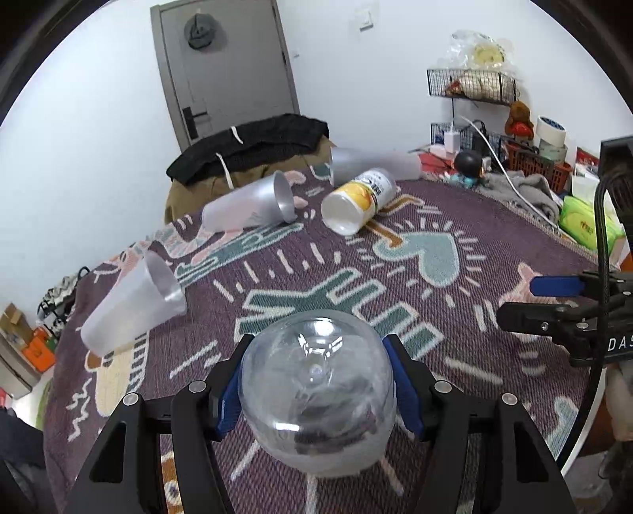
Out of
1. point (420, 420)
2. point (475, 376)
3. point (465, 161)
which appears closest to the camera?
point (420, 420)

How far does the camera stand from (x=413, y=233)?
1.013 feet

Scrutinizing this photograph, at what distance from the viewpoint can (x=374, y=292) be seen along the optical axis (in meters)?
0.242

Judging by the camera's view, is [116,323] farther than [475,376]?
Yes

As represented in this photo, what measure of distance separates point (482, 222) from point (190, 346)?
0.424m

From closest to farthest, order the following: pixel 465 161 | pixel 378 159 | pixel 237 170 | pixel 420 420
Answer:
pixel 420 420
pixel 465 161
pixel 378 159
pixel 237 170

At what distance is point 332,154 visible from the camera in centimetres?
41.0

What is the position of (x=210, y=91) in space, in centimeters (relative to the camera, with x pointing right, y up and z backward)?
(-69.7, 118.0, -111.7)

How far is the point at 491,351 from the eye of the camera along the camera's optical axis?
6.40 inches

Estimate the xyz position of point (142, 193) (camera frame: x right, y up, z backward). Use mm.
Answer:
(-1168, 541, -1238)

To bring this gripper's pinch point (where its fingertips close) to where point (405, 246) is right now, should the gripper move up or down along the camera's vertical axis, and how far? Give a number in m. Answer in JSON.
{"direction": "up", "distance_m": 0.070}

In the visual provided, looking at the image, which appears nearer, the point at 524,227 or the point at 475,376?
the point at 475,376

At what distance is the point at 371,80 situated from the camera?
84.8 cm

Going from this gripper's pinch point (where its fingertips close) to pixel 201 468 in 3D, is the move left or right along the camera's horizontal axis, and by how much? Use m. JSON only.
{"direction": "left", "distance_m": 0.028}

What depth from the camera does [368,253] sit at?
0.955 ft

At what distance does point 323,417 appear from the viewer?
7.3cm

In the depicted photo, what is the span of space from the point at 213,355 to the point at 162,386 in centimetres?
6.8

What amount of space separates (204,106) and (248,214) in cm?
141.1

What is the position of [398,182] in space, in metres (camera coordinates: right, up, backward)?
(0.163, 0.186, -0.451)

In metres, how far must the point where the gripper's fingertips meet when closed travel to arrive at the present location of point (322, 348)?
0.041

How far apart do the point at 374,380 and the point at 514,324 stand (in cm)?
10.4

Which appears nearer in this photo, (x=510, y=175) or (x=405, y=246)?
(x=405, y=246)

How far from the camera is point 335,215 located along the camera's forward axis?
31.8cm

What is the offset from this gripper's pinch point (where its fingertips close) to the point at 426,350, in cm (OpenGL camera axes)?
(8.9, -2.8, -5.0)

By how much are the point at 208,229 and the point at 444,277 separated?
37.8 cm

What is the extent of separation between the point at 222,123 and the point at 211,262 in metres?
1.446

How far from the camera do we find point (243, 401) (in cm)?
8.0
